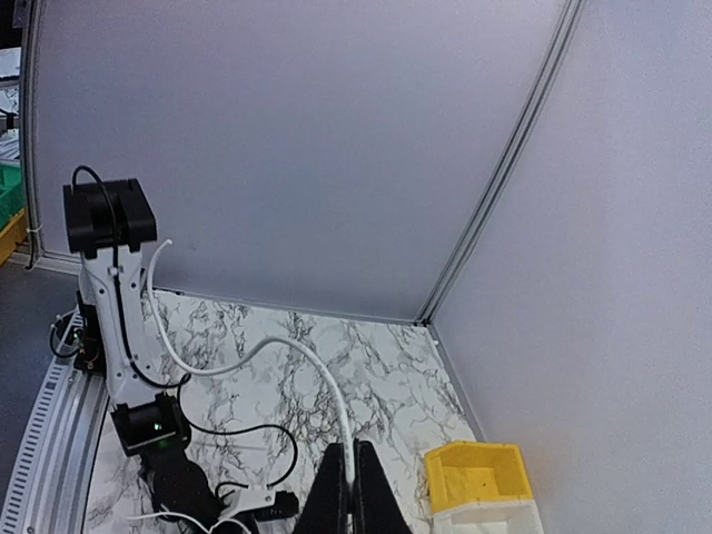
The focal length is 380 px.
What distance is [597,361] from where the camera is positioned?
1.708 ft

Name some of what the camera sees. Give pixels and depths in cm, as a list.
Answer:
- white plug block (247, 502): 36.9 cm

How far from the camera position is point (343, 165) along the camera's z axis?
2.548 ft

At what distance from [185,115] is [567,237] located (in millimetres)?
758

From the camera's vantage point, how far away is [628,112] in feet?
1.68

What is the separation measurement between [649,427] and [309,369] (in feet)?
2.03

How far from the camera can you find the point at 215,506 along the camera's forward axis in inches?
13.81

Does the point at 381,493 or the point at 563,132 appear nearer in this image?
the point at 381,493

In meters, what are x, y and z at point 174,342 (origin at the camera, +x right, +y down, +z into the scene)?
(-0.336, 0.151, 0.685)

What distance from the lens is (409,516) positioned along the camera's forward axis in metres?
0.54

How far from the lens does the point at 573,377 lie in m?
0.56

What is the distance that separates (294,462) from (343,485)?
56.7 centimetres

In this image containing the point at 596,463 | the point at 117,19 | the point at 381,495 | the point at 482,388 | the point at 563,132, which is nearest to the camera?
the point at 381,495

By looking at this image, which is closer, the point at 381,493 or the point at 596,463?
the point at 381,493

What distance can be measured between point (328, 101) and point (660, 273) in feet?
2.13

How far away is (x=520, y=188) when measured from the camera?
779mm

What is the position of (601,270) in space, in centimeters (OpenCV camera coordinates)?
(42.8, 1.1, 55.0)

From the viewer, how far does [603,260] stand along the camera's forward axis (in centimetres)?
54.8
